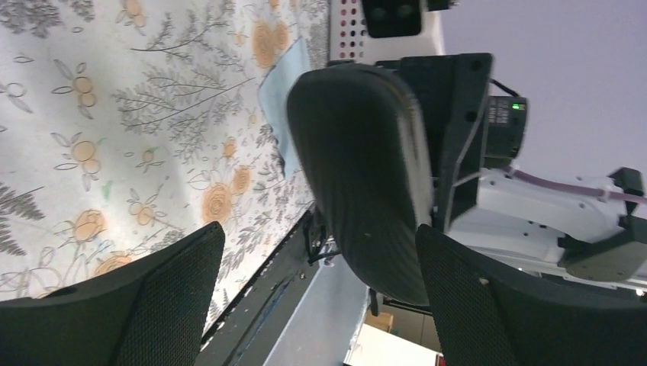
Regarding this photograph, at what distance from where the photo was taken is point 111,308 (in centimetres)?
7.0

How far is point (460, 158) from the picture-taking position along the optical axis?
0.612ft

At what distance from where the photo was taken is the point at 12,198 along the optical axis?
0.516 feet

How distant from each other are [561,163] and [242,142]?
67.2 centimetres

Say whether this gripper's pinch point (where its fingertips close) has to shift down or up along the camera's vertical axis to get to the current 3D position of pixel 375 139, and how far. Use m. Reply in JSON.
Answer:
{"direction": "up", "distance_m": 0.038}

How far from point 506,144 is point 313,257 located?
1.080 feet

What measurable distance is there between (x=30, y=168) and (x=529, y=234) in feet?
1.595

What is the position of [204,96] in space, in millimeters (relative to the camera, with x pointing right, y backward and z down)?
(-100, -269, -74)

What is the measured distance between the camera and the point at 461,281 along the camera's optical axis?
10.1cm

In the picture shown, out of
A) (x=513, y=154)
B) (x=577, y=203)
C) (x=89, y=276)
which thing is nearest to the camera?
(x=89, y=276)

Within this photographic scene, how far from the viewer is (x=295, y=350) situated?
513mm

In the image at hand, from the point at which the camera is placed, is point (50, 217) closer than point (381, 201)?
No

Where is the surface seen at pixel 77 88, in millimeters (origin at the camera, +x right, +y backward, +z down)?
(-136, -178, -54)

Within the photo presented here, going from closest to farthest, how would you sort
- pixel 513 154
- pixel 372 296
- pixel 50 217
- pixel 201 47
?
pixel 50 217
pixel 201 47
pixel 513 154
pixel 372 296

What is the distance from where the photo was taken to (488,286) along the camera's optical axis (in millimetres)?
84

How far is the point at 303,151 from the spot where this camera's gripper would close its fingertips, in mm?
37

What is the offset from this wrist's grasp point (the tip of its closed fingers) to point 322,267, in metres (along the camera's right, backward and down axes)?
(-0.003, -0.436, 0.125)

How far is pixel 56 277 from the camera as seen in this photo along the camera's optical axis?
0.589ft

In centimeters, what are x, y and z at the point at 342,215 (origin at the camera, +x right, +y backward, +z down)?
(0.9, -16.9, 1.5)

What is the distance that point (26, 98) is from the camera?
0.518 ft

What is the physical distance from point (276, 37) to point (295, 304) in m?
0.367

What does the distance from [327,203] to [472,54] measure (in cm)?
13.4

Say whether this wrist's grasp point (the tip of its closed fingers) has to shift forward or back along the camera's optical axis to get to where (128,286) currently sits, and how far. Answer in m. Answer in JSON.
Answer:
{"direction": "back", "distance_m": 0.072}

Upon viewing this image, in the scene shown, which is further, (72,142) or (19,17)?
(72,142)

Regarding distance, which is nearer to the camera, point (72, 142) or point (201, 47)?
point (72, 142)

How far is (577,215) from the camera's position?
0.344m

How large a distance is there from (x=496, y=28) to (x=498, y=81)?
9.9cm
